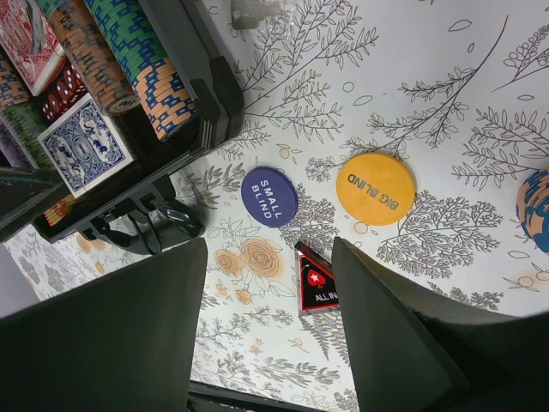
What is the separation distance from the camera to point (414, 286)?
9.1 cm

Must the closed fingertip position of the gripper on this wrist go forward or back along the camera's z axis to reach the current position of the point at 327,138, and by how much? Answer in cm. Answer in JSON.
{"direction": "forward", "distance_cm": 6.2}

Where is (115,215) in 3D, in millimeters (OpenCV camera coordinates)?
(-137, 7, 290)

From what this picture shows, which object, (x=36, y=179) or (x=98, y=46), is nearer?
(x=98, y=46)

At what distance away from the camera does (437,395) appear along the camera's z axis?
0.205 ft

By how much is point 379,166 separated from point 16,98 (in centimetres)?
33.6

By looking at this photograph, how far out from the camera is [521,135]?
0.160 m

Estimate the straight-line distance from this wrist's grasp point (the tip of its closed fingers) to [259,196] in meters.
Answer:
0.109

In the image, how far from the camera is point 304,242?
0.257 meters

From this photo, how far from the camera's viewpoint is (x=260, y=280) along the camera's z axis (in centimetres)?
30.1

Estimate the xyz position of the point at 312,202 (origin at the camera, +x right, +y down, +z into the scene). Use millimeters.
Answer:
(28, -3, 238)

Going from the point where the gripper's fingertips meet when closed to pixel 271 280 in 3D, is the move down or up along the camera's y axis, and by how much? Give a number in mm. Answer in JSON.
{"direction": "down", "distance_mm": 46}

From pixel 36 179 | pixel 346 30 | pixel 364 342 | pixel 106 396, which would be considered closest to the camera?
pixel 106 396

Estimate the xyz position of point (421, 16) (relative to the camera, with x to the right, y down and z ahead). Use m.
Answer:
(0.071, -0.092, 0.160)

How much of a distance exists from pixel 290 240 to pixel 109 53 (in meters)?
0.185

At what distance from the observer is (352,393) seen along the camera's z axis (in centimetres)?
30.2

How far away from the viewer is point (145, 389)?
79mm

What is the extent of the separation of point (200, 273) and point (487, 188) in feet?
0.504

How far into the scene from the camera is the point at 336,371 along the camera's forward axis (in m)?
0.301

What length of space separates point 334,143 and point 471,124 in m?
0.074

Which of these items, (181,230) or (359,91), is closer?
(359,91)

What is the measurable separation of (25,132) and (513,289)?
1.358ft

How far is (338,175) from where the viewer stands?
21.5 cm

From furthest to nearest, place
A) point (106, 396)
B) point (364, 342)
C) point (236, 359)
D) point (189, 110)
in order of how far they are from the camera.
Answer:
1. point (236, 359)
2. point (189, 110)
3. point (364, 342)
4. point (106, 396)

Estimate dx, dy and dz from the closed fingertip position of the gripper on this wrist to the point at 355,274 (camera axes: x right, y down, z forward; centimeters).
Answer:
(2.9, 0.4, -4.1)

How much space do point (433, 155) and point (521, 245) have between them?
68 mm
